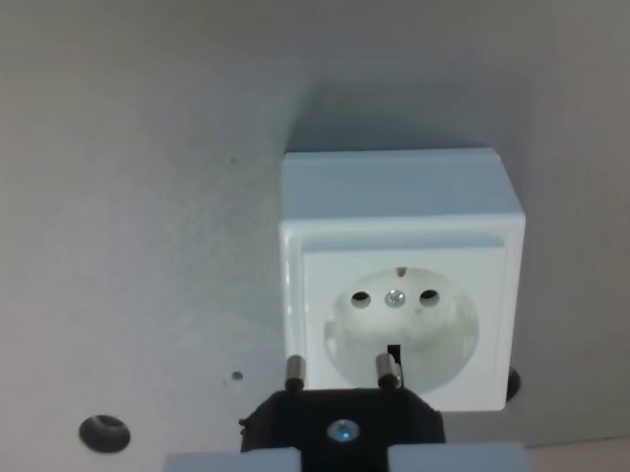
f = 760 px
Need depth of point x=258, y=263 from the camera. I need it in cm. 24.4 cm.
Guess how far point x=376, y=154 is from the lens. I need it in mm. 224 mm or so.
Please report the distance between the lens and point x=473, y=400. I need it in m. It's about 0.208 m away.
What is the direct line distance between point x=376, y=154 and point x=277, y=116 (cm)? Estimated: 3.1 cm.
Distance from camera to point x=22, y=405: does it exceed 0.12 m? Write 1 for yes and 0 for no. 1
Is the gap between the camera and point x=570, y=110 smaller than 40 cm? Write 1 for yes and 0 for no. 1
